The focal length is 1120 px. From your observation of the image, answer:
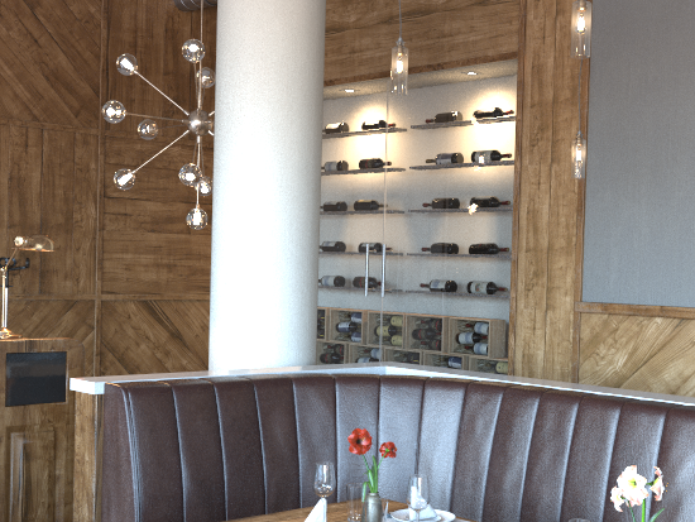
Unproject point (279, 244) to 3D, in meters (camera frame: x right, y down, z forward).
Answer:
(-0.36, -0.09, 5.98)

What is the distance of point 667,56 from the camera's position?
6939 mm

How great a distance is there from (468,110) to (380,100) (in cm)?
95

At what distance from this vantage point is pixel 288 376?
5.28m

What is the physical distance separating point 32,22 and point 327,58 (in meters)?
2.36

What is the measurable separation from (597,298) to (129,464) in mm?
3729

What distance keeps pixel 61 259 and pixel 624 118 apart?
4666 mm

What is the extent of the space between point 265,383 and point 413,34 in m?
4.27

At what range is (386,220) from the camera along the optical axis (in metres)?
8.86

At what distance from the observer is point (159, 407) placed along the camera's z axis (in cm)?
473

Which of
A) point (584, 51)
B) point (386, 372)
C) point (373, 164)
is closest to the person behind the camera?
point (584, 51)

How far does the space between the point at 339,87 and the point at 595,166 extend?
2742 mm

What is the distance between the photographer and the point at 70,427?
205 inches

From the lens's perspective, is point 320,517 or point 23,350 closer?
point 320,517

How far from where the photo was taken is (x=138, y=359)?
968cm

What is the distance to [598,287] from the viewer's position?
23.9 feet

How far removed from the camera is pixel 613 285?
7.19 metres

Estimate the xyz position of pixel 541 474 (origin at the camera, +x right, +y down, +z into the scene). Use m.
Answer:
(0.83, 0.92, 4.75)

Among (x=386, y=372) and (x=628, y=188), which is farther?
(x=628, y=188)

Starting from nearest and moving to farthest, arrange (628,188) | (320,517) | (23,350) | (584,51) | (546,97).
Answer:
(320,517)
(584,51)
(23,350)
(628,188)
(546,97)

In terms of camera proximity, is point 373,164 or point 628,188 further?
point 373,164

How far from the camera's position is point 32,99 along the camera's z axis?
9.02 metres

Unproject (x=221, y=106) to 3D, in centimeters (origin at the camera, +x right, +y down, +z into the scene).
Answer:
(-67, -83, 609)
